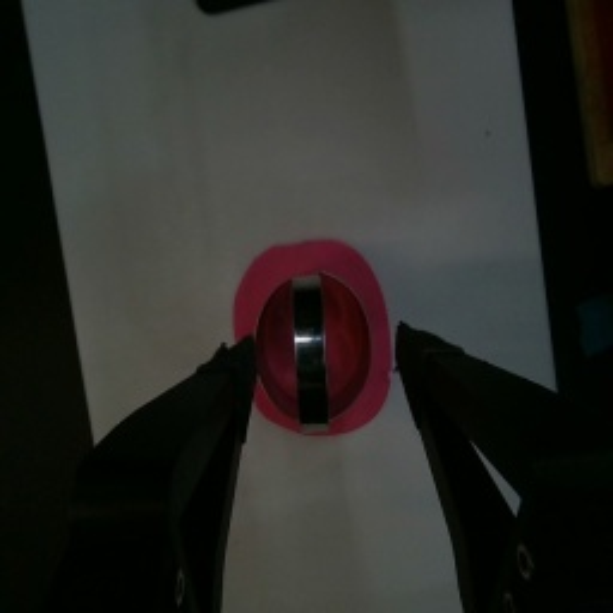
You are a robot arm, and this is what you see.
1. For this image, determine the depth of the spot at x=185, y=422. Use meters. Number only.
0.086
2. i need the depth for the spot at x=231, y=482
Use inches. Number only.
4.4
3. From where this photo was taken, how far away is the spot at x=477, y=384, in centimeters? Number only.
9.4
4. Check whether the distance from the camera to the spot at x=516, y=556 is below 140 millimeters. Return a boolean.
True
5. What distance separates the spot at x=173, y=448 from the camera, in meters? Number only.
0.077
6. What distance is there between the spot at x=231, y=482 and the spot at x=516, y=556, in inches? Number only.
3.0
